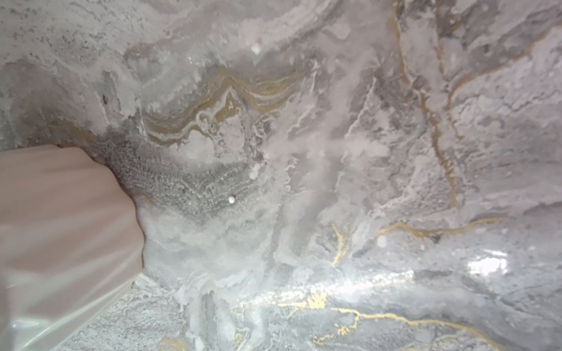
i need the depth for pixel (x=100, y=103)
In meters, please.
Looks like 0.164m.
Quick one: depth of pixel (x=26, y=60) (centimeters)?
I'd say 17.2cm.
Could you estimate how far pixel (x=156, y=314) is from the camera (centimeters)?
It's about 18.7cm away.
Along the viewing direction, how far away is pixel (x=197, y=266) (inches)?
That's 6.6in.
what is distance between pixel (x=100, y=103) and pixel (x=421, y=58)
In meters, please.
It comes to 0.148m.
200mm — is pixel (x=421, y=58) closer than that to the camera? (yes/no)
Yes.
